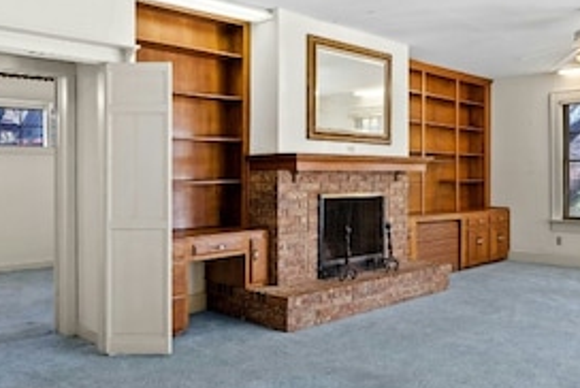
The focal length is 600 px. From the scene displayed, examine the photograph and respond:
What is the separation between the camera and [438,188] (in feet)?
28.3

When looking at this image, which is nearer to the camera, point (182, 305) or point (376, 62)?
point (182, 305)

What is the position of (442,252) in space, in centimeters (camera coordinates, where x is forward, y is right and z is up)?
(778, 206, -77)

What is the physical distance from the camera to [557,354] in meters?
4.18

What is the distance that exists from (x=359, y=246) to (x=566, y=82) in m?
4.22

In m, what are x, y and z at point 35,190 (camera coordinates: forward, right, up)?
(8.86, -3.45, 0.07)

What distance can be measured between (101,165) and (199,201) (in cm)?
138

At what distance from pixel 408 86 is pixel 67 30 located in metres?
4.33

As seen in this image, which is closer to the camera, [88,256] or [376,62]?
[88,256]

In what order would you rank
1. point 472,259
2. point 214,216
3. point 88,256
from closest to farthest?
point 88,256
point 214,216
point 472,259

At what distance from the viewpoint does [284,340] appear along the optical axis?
4.84m

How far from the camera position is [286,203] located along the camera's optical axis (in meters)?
5.68

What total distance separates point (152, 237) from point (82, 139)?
105 centimetres

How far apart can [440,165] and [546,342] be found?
4.44 meters

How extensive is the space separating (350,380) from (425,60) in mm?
5198

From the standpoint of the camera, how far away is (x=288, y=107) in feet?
19.0

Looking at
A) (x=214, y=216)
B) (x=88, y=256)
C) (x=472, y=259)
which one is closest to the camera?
(x=88, y=256)

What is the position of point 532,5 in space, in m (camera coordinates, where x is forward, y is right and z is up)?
(5.09, 2.19, 1.70)

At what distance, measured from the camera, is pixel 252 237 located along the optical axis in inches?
219

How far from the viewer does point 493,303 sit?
5866 millimetres

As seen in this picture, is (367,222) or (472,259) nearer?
(367,222)

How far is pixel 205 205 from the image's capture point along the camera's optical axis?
5.99 m

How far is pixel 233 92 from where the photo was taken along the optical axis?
6.08 m
